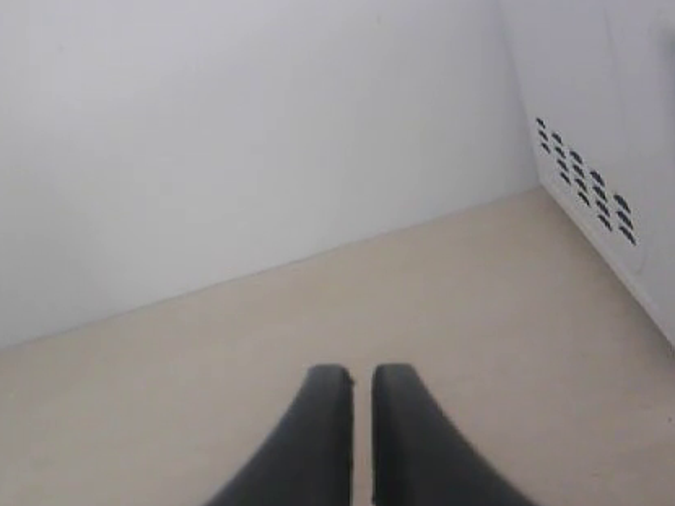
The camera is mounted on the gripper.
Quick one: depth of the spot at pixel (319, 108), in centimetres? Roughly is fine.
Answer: 65 centimetres.
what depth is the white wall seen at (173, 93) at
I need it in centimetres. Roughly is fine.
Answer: 63 centimetres.
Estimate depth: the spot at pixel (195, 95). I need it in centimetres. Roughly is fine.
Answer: 63 centimetres.
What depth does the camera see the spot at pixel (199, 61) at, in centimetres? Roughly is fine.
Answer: 62 centimetres.
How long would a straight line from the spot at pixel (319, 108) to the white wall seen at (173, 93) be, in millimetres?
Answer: 115 millimetres.
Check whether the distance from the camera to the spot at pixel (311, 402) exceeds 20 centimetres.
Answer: No.
